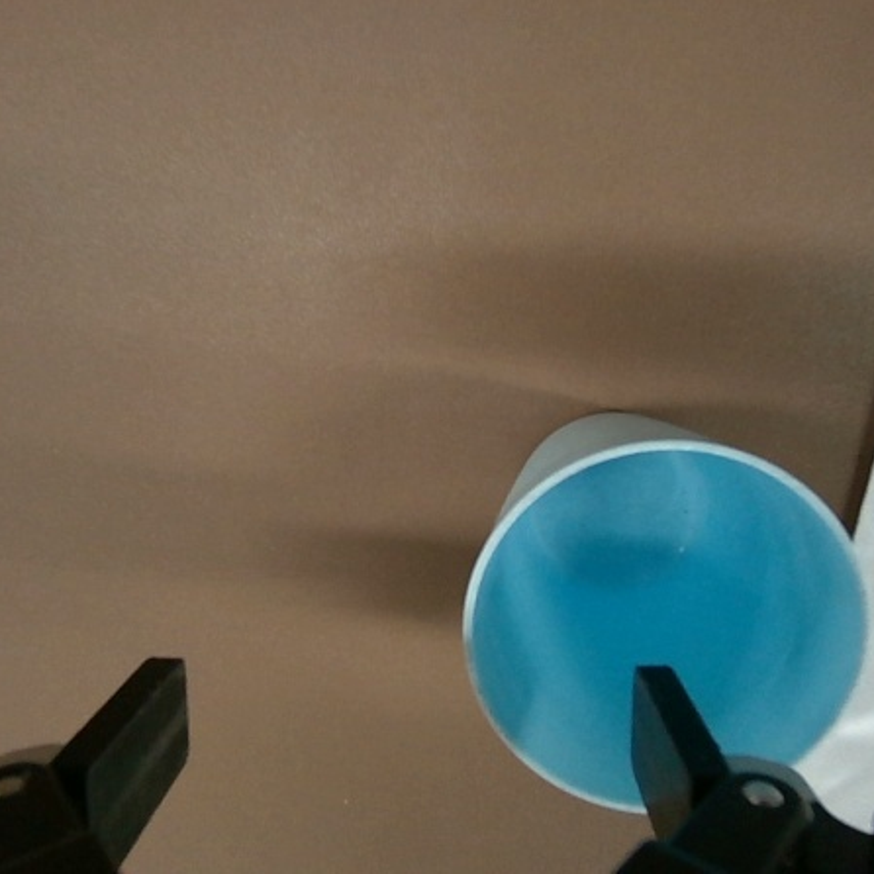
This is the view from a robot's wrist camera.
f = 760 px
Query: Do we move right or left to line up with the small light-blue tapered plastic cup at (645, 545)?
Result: Right
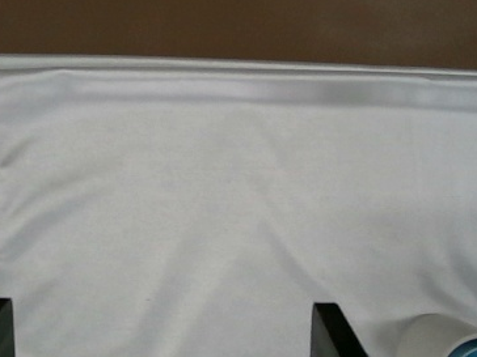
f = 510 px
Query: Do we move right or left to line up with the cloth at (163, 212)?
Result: Left
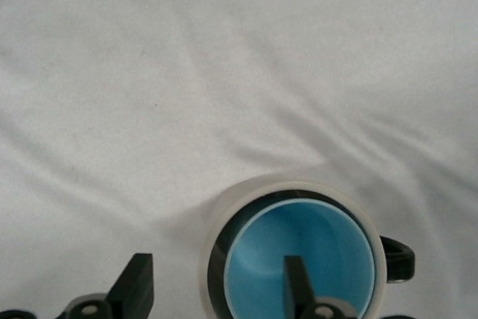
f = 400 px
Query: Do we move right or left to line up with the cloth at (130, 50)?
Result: Left
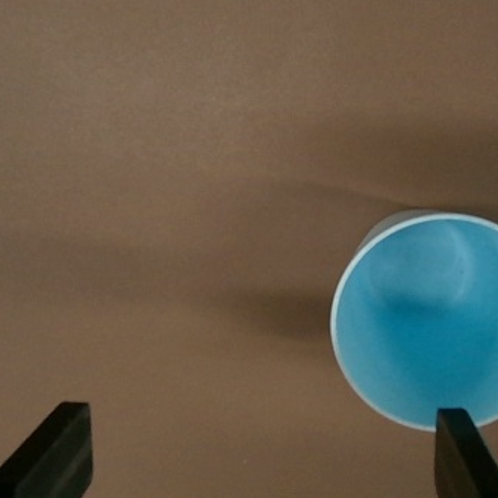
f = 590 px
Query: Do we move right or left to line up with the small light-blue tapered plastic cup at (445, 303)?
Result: Right
